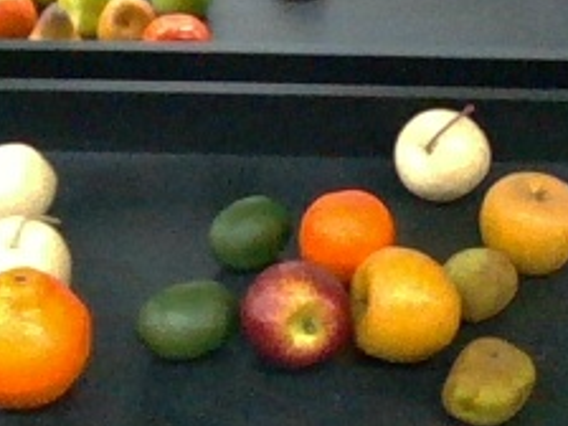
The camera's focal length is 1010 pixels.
**Question:** Trading the positions of the lemon and the red apple, which of them, the lemon or the red apple, moves to the right?
**Answer:** The red apple.

**Question:** Does the lemon sit sideways between the red apple and the image's left edge?
**Answer:** No.

